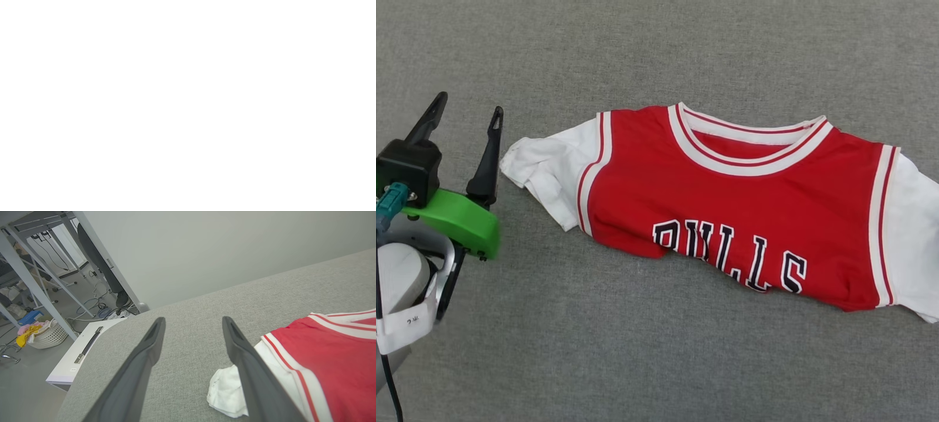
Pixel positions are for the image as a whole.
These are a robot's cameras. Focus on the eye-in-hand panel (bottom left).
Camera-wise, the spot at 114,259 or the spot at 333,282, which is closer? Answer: the spot at 333,282
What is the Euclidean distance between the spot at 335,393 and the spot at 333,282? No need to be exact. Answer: approximately 24 cm
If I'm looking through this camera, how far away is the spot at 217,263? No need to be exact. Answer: approximately 54 cm
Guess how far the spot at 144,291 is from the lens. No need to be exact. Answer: approximately 60 cm
